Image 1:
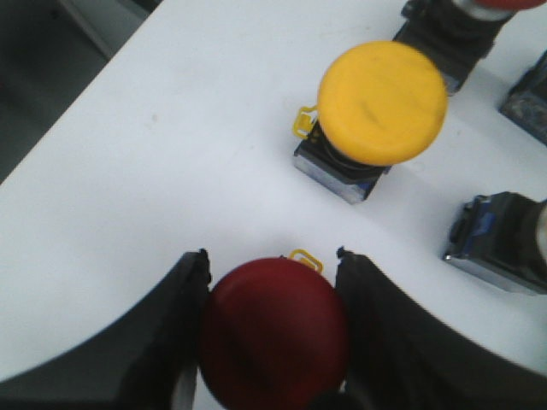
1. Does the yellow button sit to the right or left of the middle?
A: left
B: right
B
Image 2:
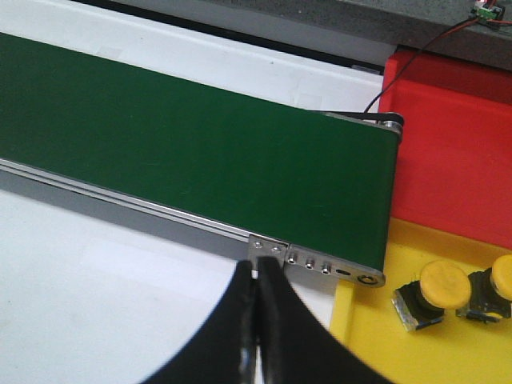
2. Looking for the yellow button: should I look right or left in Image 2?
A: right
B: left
A
